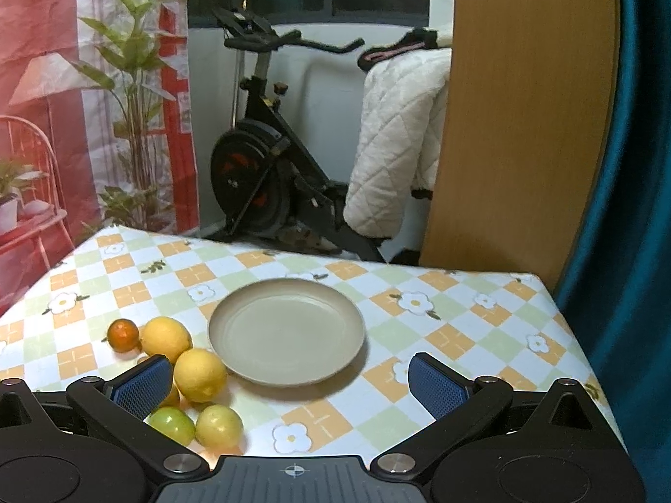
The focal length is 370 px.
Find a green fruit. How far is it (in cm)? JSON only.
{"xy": [167, 420], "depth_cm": 30.9}
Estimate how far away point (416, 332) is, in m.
0.472
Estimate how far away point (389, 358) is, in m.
0.433
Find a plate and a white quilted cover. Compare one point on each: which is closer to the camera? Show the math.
Plate: pixel (278, 332), depth ~ 47.0 cm
White quilted cover: pixel (405, 90), depth ~ 75.1 cm
Depths: 47.0 < 75.1
Closer: plate
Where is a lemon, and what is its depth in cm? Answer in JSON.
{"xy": [199, 372], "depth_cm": 35.4}
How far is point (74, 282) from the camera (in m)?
0.558
